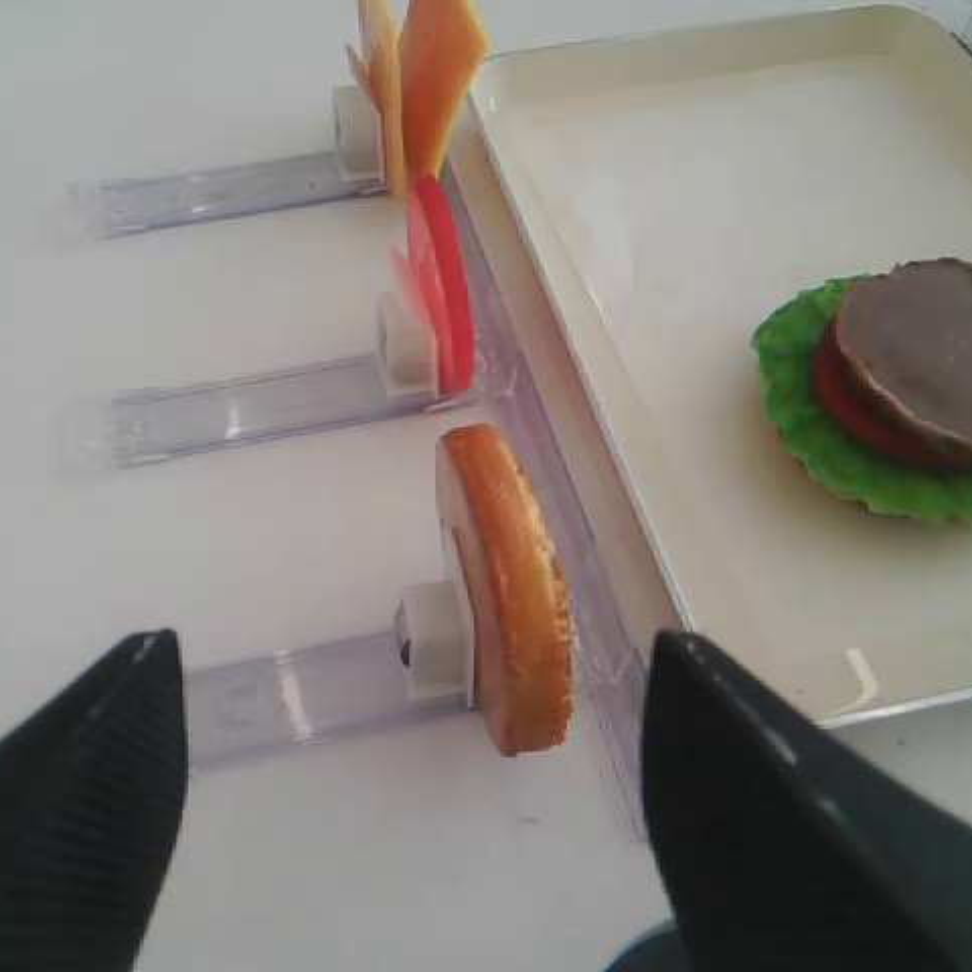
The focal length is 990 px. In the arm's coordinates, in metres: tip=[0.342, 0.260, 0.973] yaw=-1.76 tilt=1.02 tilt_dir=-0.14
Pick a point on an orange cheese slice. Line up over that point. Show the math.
Orange cheese slice: at (446, 41)
Where the gripper would land: (453, 967)
Offset right in the image: about 0.010 m
Offset up in the image: about 0.341 m
Image right, in the arm's axes = (cos(yaw), sin(yaw)) = (cos(-1.76), sin(-1.76)) = (-0.188, -0.982)
Image up, in the arm's axes = (-sin(yaw), cos(yaw)) = (0.982, -0.188)
Move = offset right * image right + offset up * image up = 0.010 * (-0.188, -0.982) + 0.341 * (0.982, -0.188) = (0.333, -0.074) m
Target = tip + move = (0.342, 0.260) + (0.333, -0.074) = (0.675, 0.186) m
Distance to move = sqrt(0.333^2 + (-0.074)^2) = 0.341 m
Lined up before moving (within 0.02 m)? 0.341 >= 0.02, so no
